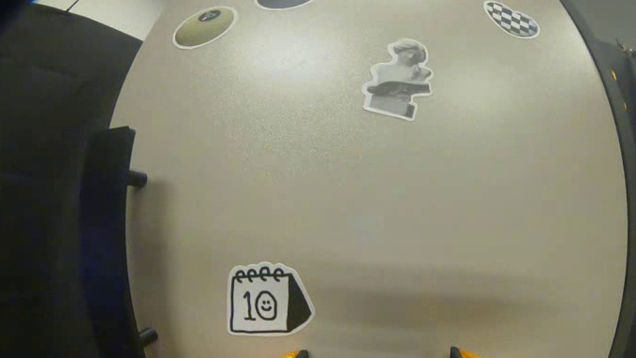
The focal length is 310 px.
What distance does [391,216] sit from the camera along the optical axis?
13.7 cm

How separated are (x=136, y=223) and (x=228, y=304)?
7.5 centimetres

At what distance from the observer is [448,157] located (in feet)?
0.47

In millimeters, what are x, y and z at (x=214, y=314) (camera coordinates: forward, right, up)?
(133, -57, -75)

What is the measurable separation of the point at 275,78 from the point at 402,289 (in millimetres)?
143

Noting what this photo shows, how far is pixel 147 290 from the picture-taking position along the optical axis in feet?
0.46

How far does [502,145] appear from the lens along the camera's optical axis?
0.467 feet

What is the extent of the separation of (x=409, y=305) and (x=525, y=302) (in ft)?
0.23

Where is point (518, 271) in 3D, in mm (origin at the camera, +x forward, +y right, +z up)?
(125, 105, -53)

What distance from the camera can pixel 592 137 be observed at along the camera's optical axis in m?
0.14

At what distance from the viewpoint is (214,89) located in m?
0.16

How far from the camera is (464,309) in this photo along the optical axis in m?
0.12

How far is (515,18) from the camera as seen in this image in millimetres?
174

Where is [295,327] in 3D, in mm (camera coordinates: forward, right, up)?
(129, -14, -80)

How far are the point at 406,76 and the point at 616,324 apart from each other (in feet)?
0.81

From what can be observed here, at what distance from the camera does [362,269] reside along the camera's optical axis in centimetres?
13.2

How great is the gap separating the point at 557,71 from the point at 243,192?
230 mm

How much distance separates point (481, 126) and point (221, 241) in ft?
0.50
